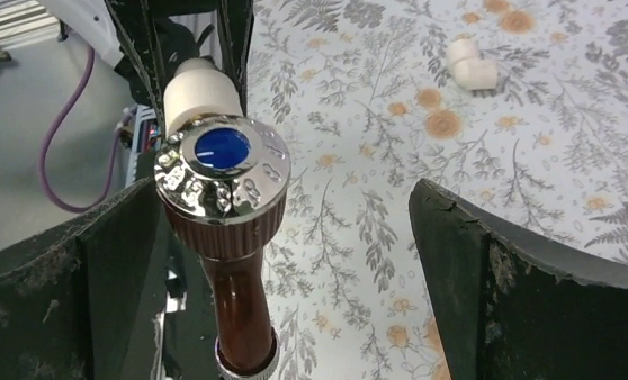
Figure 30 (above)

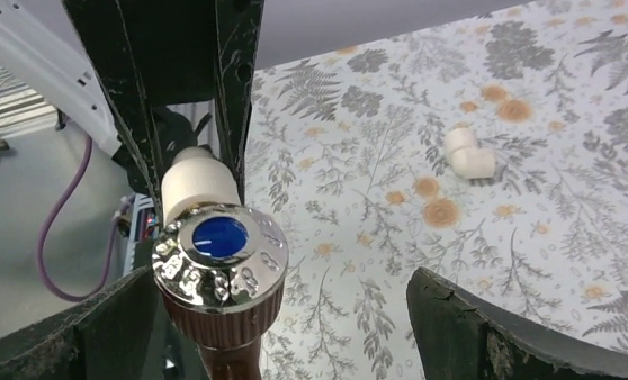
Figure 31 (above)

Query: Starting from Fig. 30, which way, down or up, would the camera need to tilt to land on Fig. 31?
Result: up
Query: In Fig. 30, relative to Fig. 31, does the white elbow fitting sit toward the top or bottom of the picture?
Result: top
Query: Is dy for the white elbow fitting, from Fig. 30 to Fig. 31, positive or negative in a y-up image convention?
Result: negative
